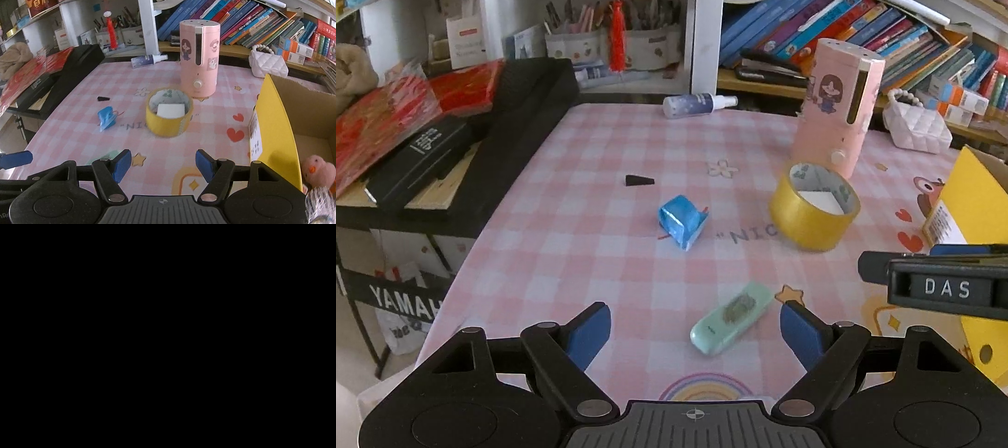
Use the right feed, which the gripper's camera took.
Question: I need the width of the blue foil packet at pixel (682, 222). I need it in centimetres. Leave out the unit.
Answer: 4.4

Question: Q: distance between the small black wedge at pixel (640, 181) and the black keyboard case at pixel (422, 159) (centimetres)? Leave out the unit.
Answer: 27.2

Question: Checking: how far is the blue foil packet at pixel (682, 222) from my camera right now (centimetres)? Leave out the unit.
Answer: 30.3

